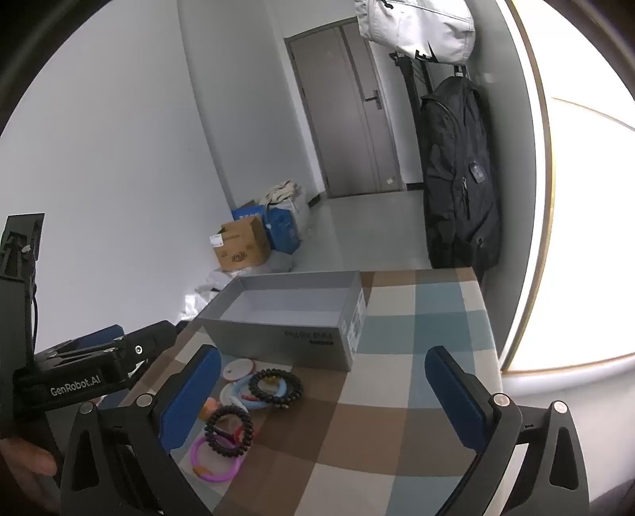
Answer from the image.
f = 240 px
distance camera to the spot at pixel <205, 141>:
46 inches
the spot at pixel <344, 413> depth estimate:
8 inches
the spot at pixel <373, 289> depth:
14 inches
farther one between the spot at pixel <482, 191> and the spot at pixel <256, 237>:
the spot at pixel <256, 237>
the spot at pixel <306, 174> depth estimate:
94 inches
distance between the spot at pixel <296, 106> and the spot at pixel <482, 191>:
96 inches
